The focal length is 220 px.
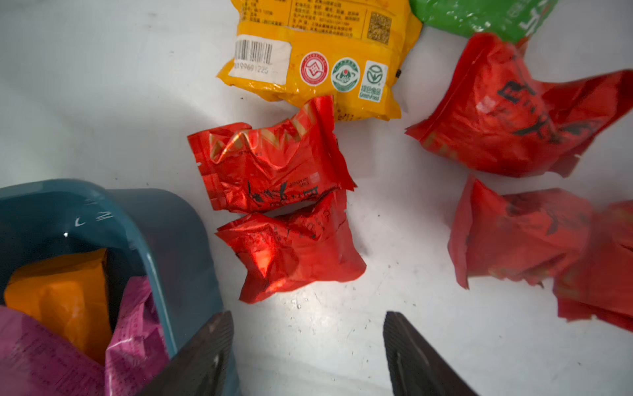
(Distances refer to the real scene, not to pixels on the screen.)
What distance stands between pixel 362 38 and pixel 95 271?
0.750 ft

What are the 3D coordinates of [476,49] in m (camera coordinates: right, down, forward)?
(0.072, -0.060, 0.096)

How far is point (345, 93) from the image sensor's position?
0.12 metres

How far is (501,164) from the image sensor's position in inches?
4.23

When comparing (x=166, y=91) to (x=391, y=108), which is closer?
(x=391, y=108)

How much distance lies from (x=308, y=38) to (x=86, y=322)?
0.749 feet

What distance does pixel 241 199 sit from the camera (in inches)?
5.36

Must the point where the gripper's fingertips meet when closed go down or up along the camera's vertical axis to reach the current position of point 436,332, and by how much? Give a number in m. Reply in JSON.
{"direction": "down", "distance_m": 0.035}

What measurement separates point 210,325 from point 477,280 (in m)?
0.16

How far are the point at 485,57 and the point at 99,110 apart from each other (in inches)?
9.66

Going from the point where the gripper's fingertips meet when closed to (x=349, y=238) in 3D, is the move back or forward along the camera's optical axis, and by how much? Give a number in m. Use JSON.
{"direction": "forward", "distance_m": 0.045}

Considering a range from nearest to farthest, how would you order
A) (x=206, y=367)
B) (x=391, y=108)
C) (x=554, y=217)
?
(x=206, y=367) < (x=554, y=217) < (x=391, y=108)

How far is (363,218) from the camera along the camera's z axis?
0.15 metres

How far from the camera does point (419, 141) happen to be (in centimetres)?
12.7

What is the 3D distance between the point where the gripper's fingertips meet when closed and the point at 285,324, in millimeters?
86

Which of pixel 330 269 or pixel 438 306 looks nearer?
pixel 330 269

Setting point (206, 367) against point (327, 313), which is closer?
point (206, 367)

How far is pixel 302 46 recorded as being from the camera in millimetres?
117

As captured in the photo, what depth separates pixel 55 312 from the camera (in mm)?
153

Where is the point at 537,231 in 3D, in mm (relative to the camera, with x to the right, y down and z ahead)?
(96, 13, 94)

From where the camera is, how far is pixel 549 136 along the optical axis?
0.304ft

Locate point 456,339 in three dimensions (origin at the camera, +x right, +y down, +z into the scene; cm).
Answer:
(9.9, 8.9, 14.9)

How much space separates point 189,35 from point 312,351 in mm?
230

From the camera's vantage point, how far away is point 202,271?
0.496 ft

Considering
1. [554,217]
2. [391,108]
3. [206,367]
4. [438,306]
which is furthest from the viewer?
[438,306]

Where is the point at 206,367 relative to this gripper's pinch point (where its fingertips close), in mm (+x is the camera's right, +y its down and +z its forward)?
(-35, 2, -21)

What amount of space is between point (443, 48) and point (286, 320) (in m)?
0.20
